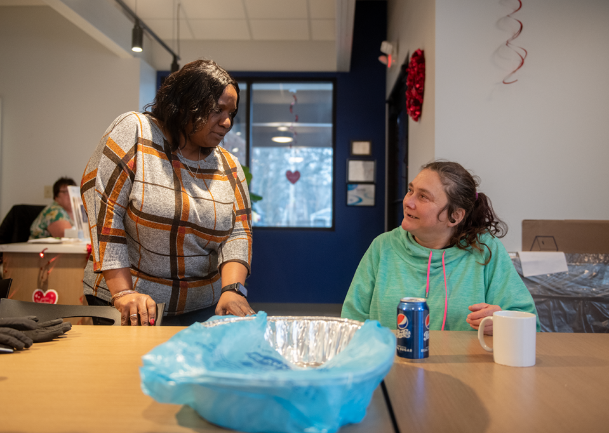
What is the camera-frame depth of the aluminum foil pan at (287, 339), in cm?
86.2
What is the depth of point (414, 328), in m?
0.863
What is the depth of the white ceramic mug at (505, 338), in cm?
84.4
